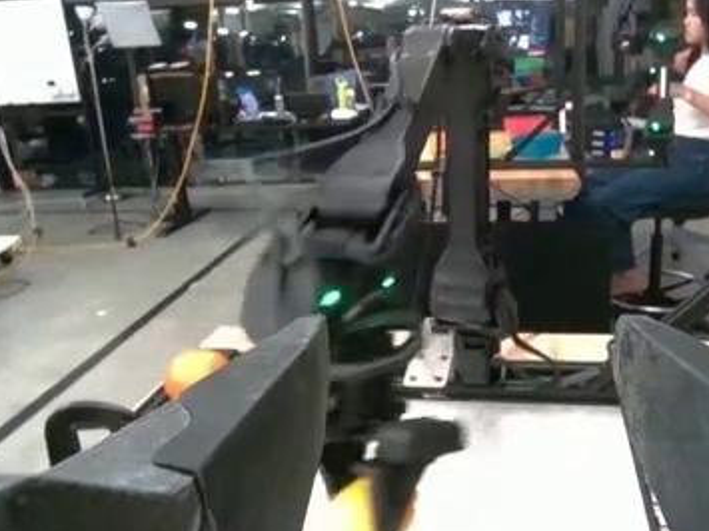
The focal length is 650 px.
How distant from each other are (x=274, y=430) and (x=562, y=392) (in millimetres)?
694

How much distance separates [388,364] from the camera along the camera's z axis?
0.48 metres

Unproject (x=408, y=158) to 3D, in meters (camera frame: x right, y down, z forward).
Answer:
(0.044, -0.085, 0.510)

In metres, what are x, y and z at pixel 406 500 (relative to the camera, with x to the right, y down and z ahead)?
(0.039, 0.171, 0.478)

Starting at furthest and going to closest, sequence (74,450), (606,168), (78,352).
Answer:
(78,352) > (606,168) > (74,450)

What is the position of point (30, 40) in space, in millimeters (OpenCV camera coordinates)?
(-2184, -1531, 4508)

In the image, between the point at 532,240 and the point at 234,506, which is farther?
the point at 532,240

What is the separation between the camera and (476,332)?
0.74 m

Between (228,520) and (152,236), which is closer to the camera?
(228,520)

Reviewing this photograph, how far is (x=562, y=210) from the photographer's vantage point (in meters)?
2.03

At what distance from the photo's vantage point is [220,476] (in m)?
0.06

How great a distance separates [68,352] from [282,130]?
2.23m

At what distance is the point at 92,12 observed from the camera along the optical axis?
457.4 cm

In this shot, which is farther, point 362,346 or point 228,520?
point 362,346

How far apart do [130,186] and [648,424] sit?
543.1 centimetres

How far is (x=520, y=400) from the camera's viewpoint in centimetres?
73.3

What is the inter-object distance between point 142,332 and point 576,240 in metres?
2.14

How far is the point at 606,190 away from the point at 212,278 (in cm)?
242.2

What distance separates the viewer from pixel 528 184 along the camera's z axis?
6.391 ft

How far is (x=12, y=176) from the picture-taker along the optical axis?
5.26 m

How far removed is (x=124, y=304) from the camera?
3546 mm

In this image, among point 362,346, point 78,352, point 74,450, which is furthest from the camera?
point 78,352

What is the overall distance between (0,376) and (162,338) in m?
0.65
